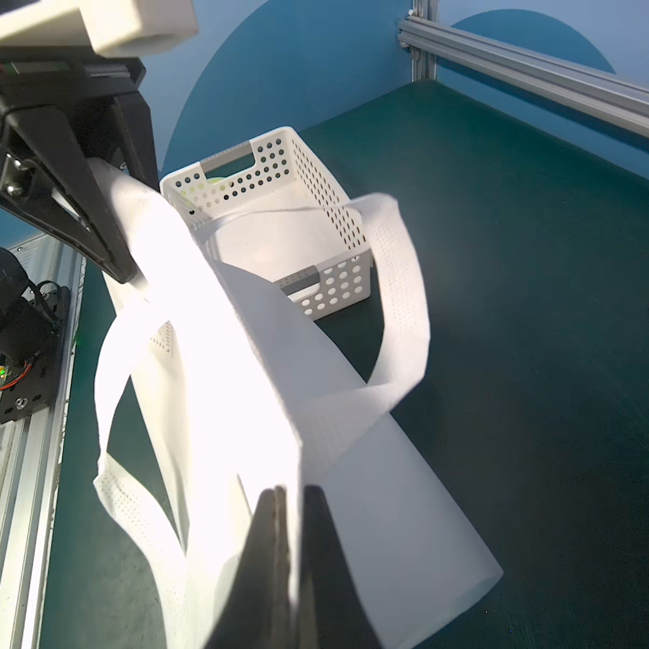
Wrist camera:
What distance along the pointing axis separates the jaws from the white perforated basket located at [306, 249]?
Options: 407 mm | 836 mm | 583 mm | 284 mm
407 mm

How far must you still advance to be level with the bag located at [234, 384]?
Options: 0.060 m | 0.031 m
0.031 m

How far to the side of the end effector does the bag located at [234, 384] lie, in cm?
left 1.8 cm

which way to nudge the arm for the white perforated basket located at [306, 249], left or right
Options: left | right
right

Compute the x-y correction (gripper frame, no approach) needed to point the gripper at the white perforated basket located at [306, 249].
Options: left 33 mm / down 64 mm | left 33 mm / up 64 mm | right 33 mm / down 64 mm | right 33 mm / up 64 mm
right 33 mm / down 64 mm

